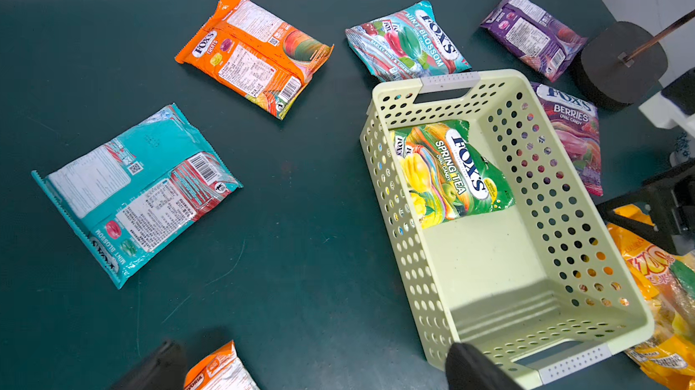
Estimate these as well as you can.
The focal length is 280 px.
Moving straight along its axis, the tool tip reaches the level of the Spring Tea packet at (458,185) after 10.0 in.
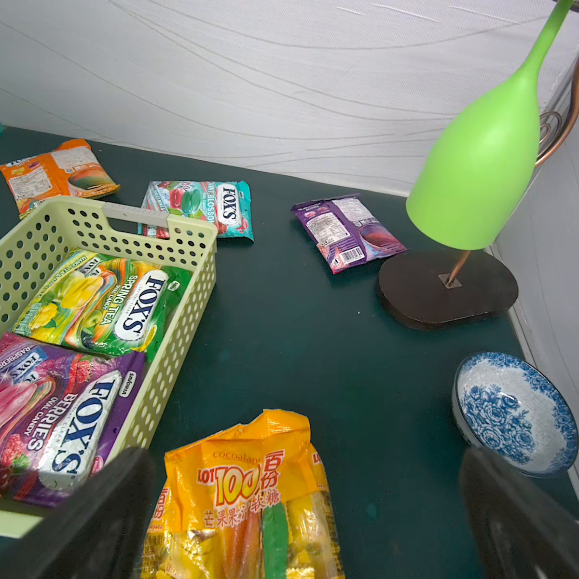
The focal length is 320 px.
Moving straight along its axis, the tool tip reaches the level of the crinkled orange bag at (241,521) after 3.1 in.
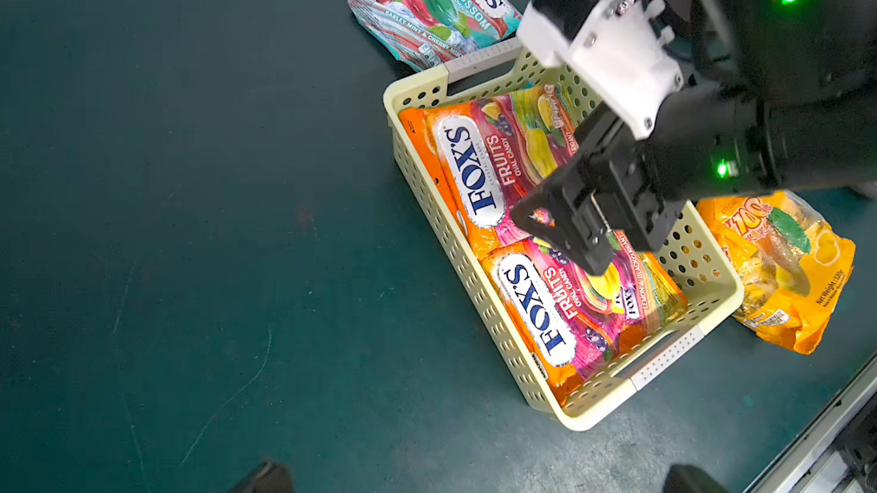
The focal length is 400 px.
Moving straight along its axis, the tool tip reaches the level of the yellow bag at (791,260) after 11.8 in.
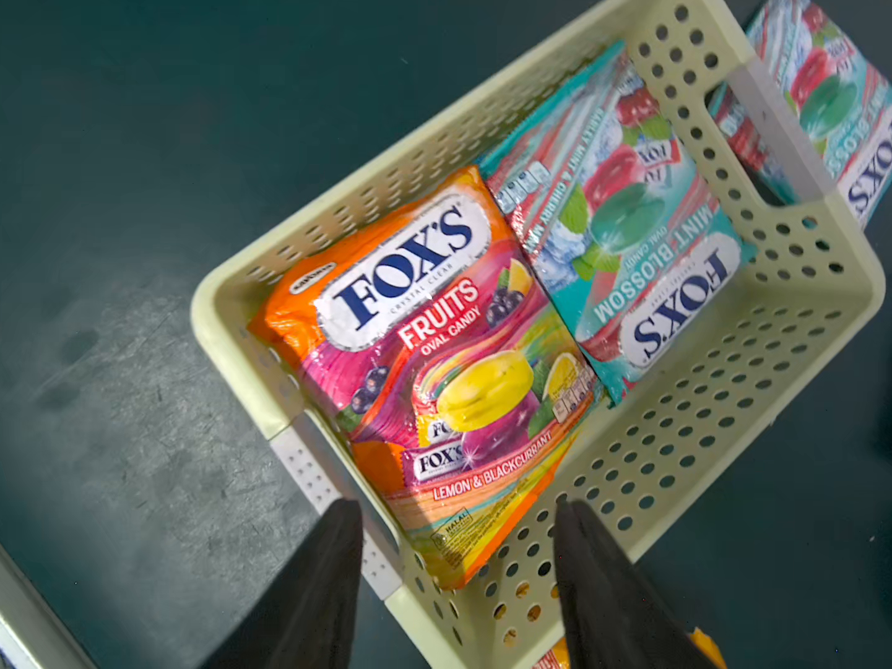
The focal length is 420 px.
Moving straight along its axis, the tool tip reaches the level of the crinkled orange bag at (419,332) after 3.7 in.
